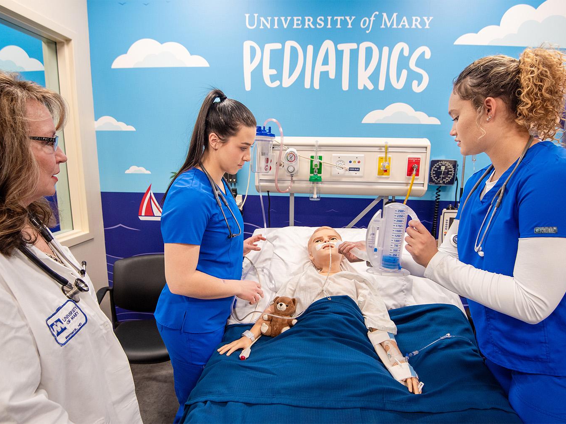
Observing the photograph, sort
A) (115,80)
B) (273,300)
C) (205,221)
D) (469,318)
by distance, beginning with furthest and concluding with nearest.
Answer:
(115,80), (469,318), (273,300), (205,221)

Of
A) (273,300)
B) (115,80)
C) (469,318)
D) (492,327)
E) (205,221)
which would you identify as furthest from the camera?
(115,80)

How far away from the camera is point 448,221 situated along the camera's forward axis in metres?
2.28

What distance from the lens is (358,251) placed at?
1944mm

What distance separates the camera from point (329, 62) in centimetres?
243

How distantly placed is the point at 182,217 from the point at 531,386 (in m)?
1.23

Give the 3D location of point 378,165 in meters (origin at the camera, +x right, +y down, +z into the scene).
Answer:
(0.56, -0.27, 2.04)

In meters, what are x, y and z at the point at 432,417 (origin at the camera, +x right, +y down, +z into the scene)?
(0.47, 0.65, 1.09)

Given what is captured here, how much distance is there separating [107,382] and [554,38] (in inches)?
122

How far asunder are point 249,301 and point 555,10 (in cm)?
266

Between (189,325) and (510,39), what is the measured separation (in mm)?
2646

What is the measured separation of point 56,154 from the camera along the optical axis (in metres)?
0.92

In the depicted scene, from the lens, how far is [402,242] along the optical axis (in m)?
1.31

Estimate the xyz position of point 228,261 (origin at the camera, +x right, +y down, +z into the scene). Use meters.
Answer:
(-0.23, 0.21, 1.47)

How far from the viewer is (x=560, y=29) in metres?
2.27

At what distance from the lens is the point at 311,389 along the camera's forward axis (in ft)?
3.86

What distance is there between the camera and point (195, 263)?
131cm

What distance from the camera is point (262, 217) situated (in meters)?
2.72

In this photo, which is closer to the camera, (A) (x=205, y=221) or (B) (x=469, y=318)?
(A) (x=205, y=221)

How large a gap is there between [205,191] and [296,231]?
43.3 inches

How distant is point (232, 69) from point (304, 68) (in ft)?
1.72

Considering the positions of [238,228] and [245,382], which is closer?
[245,382]

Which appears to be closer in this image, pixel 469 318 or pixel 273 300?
pixel 273 300
